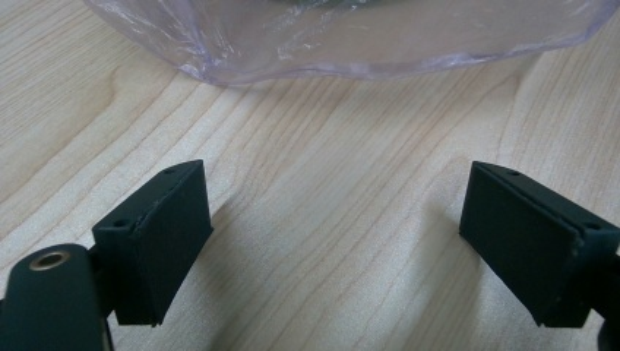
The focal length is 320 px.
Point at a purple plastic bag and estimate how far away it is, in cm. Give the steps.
Pixel: (236, 41)
Edge pixels: (136, 41), (581, 41)
Size in the image = 581 − 136 = 445 px
Actual size ≈ 19.3 cm
Distance from the camera = focal length × actual size ÷ size in the image = 320 × 19.3 ÷ 445 = 13.9 cm
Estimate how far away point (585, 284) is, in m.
0.060
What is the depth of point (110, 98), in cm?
12.4
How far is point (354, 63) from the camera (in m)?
0.132
